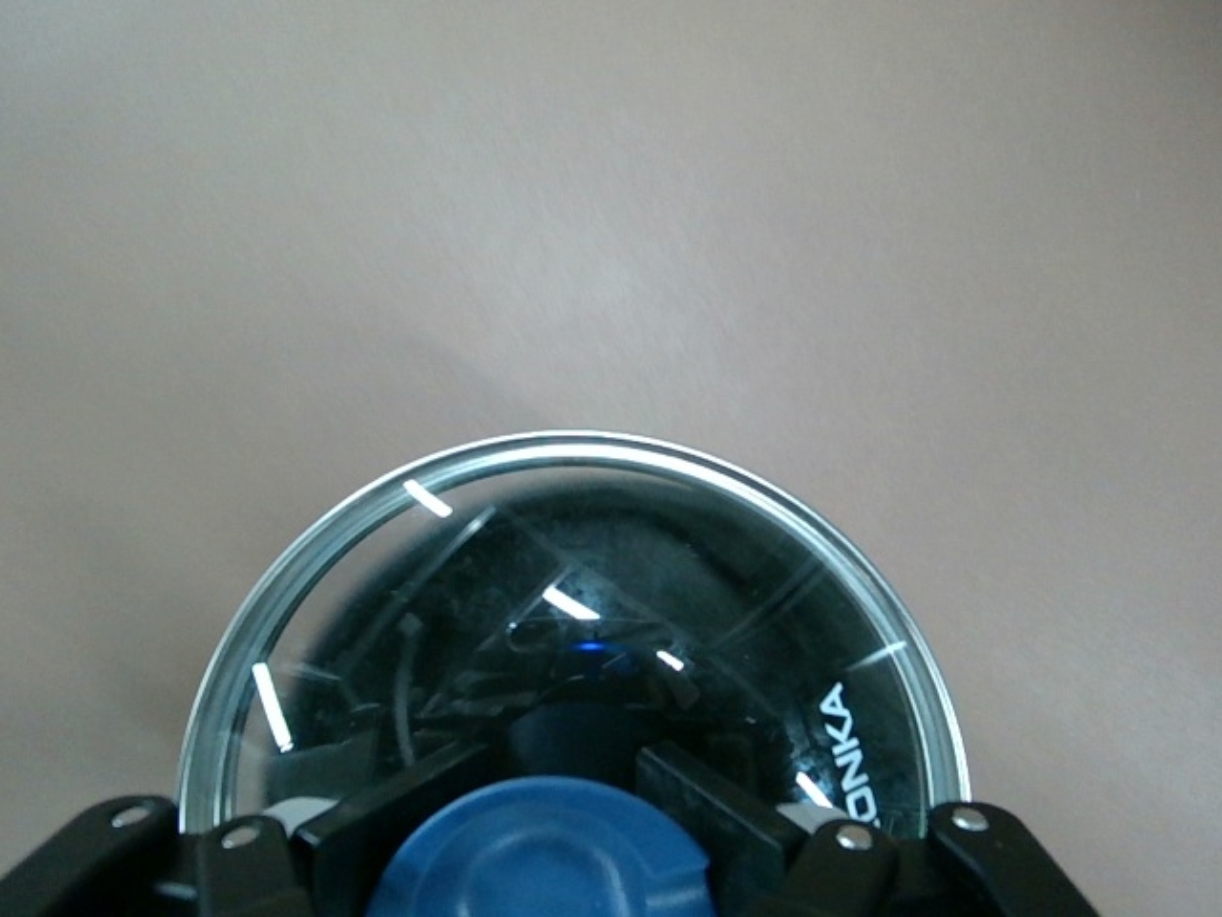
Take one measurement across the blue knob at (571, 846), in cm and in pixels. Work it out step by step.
Real span: about 4.4 cm
Edges: (401, 846), (697, 846)
Span in pixels = 697 - 401 = 296 px
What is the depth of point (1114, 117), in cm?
26.6
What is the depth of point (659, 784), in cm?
12.9
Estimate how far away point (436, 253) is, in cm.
26.3
